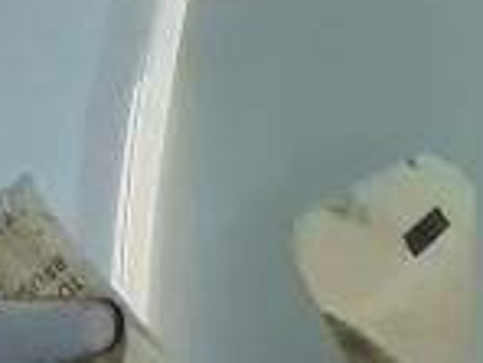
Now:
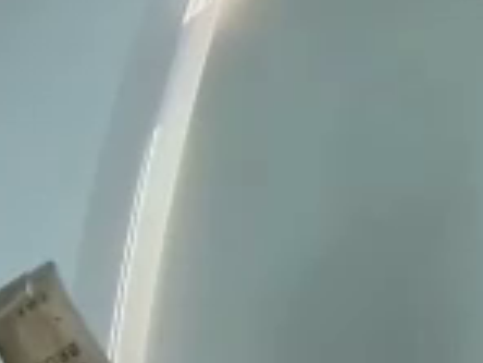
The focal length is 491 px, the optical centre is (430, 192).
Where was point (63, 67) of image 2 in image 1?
[38, 17]
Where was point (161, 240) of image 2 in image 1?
[157, 193]
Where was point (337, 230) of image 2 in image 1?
[341, 177]
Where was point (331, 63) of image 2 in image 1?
[325, 2]
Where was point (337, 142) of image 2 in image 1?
[336, 85]
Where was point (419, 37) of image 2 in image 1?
out of view
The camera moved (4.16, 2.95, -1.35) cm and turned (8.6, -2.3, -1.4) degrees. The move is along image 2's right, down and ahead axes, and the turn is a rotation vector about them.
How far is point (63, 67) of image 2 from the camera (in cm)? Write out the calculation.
Same point in image 1: (38, 17)
Lens distortion: too large to triangulate
Depth by eye ≈ 100.4 cm
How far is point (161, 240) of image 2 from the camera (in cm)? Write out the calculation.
Same point in image 1: (157, 193)
Lens distortion: too large to triangulate
Depth by eye ≈ 92.0 cm
